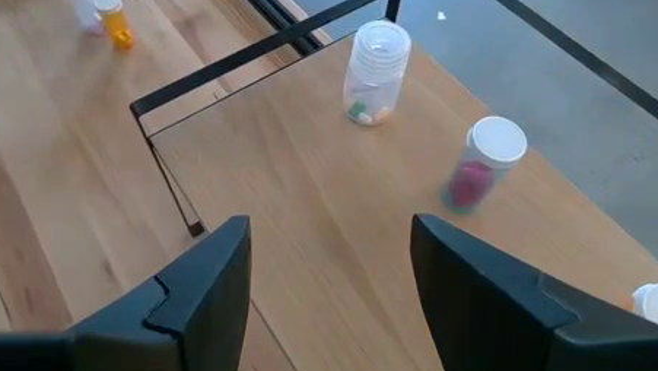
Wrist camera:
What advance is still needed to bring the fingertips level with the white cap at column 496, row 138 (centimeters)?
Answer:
Around 12 cm to go.
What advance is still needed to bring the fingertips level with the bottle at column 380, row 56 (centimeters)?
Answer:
Around 17 cm to go.
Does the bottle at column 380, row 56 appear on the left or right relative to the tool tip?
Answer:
Right, I think.
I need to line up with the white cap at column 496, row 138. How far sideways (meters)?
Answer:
Just about 0.09 m to the right.
